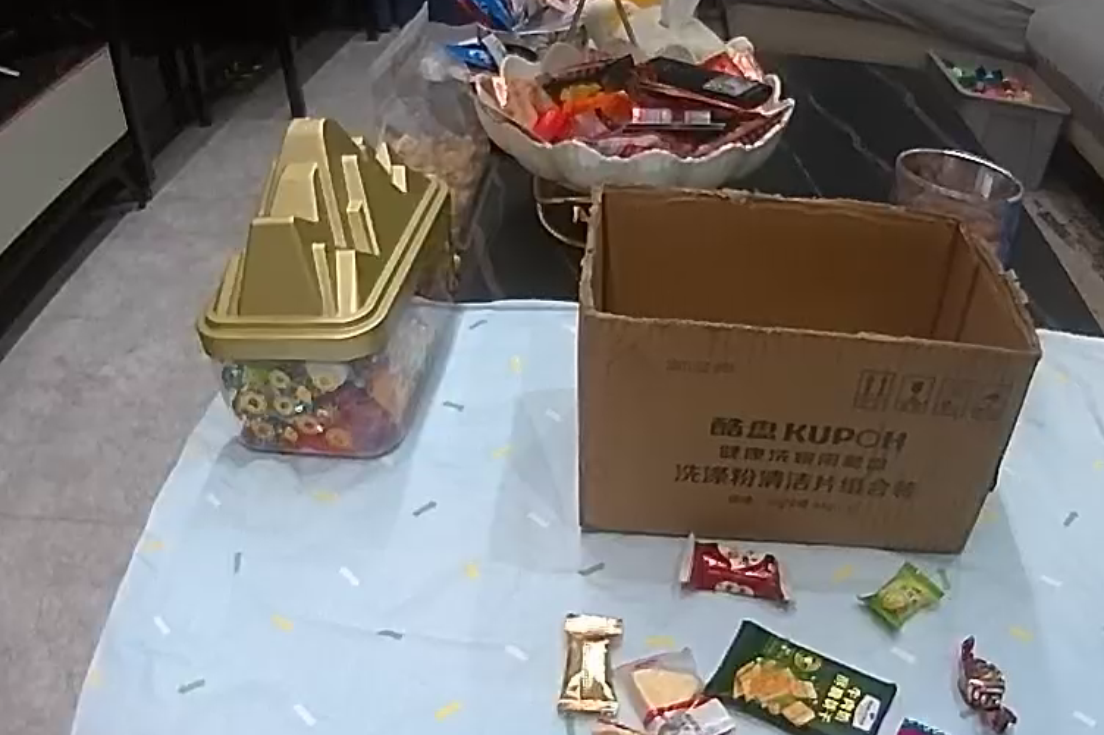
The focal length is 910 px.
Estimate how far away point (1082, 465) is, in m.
0.557
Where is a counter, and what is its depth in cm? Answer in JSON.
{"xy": [311, 672], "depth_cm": 45.7}
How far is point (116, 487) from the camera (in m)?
1.151
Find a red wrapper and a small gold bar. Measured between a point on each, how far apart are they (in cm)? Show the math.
Red wrapper: at (733, 571), depth ~ 48.3 cm
Small gold bar: at (589, 662), depth ~ 45.4 cm
Difference across the image ~ 9.0 cm
Depth difference = 48.3 - 45.4 = 2.9 cm
Distance = sqrt(difference across the image**2 + depth difference**2) = sqrt(9.0**2 + 2.9**2) = 9.5 cm
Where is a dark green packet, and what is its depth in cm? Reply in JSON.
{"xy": [800, 691], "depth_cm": 43.1}
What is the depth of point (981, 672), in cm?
43.2
